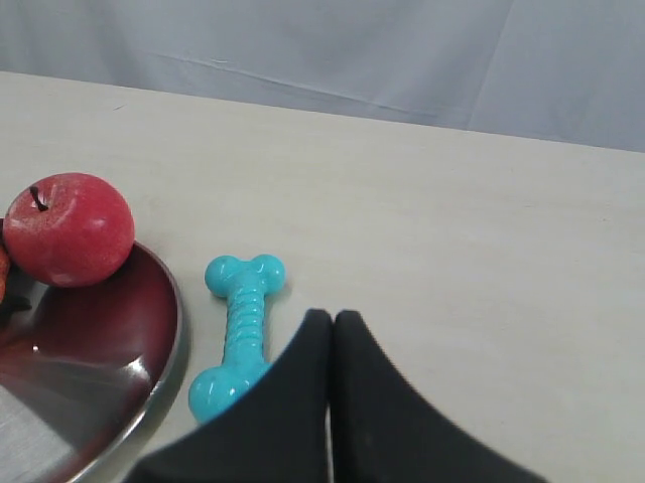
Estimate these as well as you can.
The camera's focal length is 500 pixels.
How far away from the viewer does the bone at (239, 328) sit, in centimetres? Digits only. 32.1
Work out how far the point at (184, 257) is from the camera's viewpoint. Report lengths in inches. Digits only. 16.2
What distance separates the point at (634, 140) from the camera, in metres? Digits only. 1.002
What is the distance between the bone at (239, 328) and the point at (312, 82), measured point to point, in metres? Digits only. 0.796
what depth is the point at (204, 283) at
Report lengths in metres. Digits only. 0.389
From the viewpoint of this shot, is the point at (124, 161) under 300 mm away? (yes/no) No.
